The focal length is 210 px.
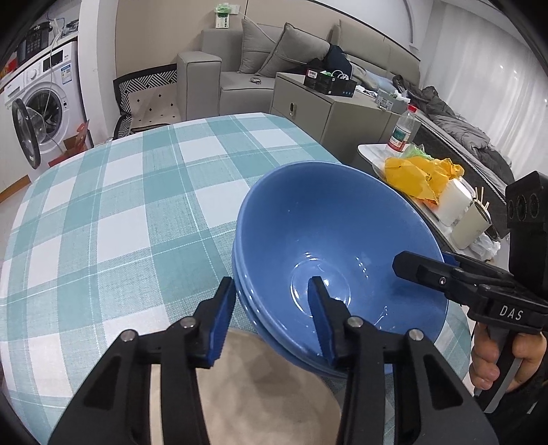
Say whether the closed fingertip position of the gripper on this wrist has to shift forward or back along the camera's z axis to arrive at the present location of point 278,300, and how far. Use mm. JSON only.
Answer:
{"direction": "forward", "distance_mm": 19}

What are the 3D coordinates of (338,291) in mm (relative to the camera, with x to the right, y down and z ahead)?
(63, 61, 187)

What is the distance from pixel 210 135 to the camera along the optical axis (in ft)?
1.261

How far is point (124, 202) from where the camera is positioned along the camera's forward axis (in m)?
0.245

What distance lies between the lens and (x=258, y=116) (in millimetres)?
474

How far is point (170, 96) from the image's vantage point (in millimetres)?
1362

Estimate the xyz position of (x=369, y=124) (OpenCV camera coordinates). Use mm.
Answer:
(395, -420, 717)

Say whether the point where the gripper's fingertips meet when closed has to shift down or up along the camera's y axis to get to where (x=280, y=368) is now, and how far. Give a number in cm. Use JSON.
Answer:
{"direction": "down", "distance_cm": 7.9}

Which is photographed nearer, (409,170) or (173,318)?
(173,318)

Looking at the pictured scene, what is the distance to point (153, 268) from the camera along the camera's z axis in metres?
0.197

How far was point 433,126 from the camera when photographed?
44.15 inches

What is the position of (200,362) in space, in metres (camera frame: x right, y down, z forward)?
(-0.027, 0.050, 0.063)

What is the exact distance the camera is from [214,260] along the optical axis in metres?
0.218

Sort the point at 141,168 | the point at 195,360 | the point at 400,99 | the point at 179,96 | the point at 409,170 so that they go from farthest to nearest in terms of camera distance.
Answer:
the point at 179,96
the point at 400,99
the point at 409,170
the point at 141,168
the point at 195,360

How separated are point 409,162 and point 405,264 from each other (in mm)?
475

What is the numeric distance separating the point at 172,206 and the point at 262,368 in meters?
0.219

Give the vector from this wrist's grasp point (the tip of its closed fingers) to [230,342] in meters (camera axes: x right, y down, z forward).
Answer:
(-0.033, 0.057, 0.017)

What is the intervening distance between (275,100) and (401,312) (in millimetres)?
1010

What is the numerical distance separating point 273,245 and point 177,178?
21.1 cm

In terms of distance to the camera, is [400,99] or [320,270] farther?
[400,99]

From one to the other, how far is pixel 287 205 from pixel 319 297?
8.9 cm

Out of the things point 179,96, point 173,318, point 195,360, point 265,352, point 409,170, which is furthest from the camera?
point 179,96

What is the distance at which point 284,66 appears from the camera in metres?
1.119

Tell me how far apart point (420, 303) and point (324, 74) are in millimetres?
730

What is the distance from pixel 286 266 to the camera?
0.576 ft

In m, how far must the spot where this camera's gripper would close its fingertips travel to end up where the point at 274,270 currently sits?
0.030

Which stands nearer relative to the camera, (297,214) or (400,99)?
(297,214)
